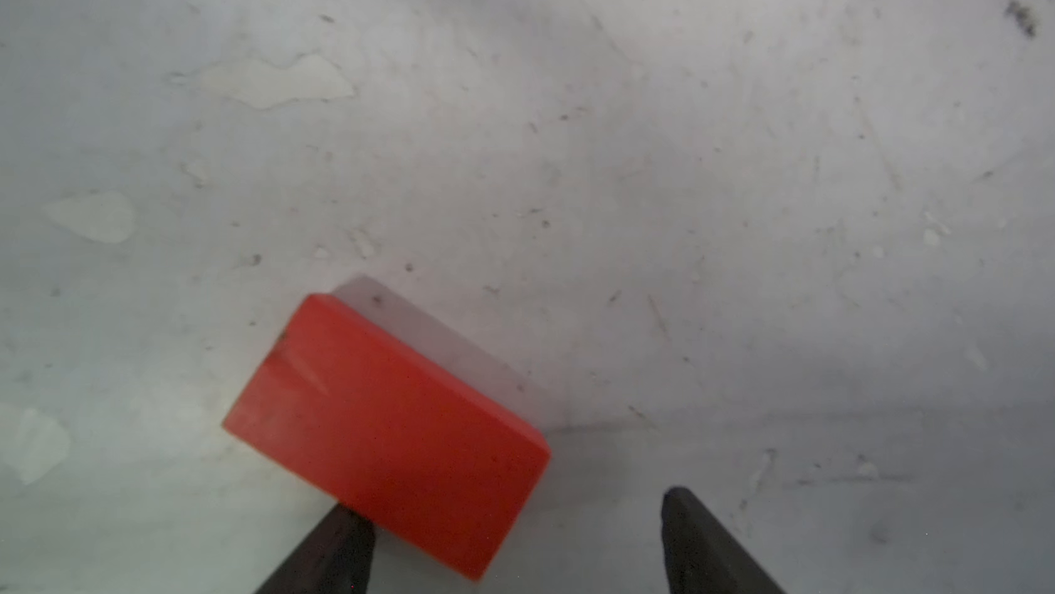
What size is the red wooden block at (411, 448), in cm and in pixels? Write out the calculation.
True size ≈ 5.9 cm
Edge pixels: (268, 355), (516, 517)
Size in the image = sqrt((516 - 268)^2 + (517 - 355)^2) = 296 px
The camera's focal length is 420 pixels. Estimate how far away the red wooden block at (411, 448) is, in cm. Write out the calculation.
Depth = focal length * true size / size in the image = 420 * 5.9 / 296 = 8.4 cm
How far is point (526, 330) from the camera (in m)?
0.104
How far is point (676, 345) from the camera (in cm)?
11.0
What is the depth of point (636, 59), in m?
0.111
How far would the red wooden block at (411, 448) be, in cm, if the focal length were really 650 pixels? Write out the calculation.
Depth = focal length * true size / size in the image = 650 * 5.9 / 296 = 13.0 cm
